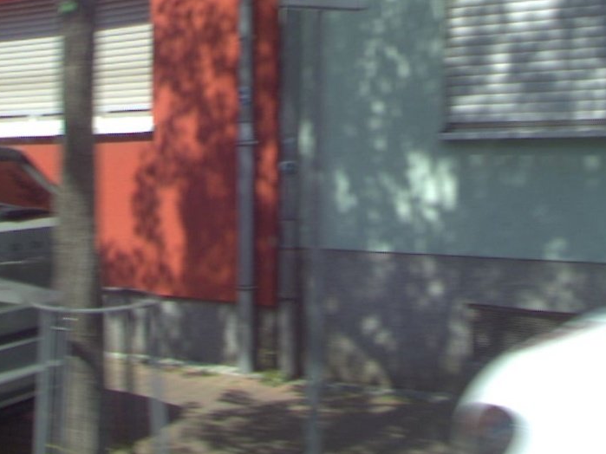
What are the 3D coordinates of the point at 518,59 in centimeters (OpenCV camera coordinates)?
(133, -101, 534)

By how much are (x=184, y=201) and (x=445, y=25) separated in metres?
2.29

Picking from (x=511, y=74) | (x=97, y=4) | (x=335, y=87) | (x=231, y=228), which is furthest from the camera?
(x=231, y=228)

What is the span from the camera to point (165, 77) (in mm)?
6437

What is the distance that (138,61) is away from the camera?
6.82 meters

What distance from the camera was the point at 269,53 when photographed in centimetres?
598

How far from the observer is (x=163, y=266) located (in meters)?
6.53

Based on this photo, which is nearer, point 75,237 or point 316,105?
point 75,237

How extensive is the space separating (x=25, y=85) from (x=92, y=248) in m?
4.86

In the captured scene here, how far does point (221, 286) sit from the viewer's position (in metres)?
6.26

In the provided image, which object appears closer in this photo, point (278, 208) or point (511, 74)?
point (511, 74)

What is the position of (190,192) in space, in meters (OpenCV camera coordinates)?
(-0.85, -0.25, 6.36)

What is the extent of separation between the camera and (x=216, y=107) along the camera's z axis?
20.4 feet

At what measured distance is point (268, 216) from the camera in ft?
20.0

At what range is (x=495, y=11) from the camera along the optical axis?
5.35 meters

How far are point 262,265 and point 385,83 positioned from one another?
59.0 inches

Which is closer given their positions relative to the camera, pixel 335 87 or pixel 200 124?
pixel 335 87

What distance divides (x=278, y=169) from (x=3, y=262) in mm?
2631

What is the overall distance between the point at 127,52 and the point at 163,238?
1560 millimetres

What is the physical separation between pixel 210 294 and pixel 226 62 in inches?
64.7

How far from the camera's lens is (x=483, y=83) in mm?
5432

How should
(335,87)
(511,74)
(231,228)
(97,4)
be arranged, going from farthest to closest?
1. (231,228)
2. (335,87)
3. (511,74)
4. (97,4)

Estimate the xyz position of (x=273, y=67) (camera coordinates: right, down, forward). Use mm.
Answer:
(-214, -1097, 5992)
